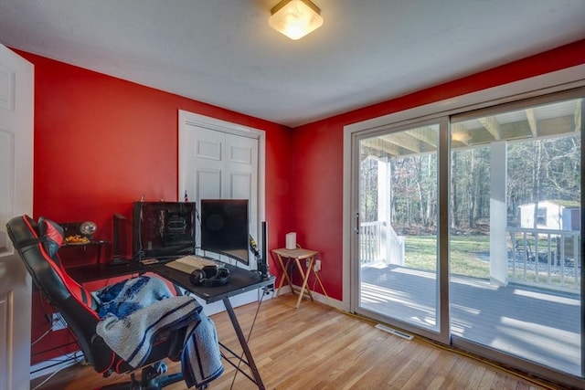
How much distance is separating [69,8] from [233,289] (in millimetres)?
1793

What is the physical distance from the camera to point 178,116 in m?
2.66

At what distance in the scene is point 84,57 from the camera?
6.41ft

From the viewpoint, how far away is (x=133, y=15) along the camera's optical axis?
1.51 metres

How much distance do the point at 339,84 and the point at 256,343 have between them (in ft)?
8.04

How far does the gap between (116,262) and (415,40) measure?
2.68 m

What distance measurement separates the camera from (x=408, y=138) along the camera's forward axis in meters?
2.70

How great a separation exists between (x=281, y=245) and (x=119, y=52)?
267 centimetres

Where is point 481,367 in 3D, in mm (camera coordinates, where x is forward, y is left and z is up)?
(2027, -1449, -1326)

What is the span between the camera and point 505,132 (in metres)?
2.17

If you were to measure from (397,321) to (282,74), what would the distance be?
259cm

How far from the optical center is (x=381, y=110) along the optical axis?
2805 millimetres

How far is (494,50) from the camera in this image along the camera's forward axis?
1.84 meters

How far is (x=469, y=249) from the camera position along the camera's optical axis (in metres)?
2.35

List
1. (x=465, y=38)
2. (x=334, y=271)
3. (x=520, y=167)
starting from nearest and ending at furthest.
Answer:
(x=465, y=38), (x=520, y=167), (x=334, y=271)

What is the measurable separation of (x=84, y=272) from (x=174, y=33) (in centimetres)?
173

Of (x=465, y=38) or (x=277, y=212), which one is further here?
(x=277, y=212)

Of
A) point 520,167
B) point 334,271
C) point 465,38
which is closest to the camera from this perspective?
point 465,38

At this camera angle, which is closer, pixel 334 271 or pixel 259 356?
pixel 259 356

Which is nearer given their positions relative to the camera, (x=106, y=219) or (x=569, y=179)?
(x=569, y=179)

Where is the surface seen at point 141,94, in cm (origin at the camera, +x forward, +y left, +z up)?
(243, 139, 92)

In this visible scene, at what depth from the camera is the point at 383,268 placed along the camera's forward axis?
3.07 m

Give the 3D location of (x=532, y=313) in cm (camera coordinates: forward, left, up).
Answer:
(213, -194, -96)
